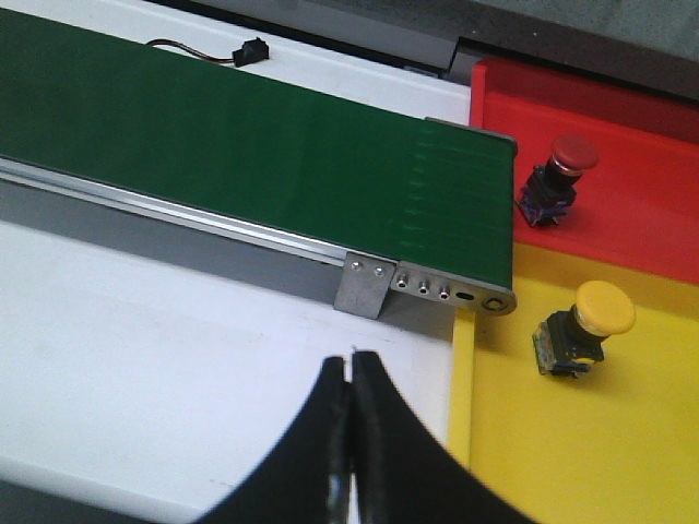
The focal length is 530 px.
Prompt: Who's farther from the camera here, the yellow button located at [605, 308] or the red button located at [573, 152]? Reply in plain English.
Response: The red button is the farther one.

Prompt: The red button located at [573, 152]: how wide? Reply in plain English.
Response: Approximately 3.4 centimeters.

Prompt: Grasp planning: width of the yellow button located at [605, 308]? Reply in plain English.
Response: About 3.5 centimeters.

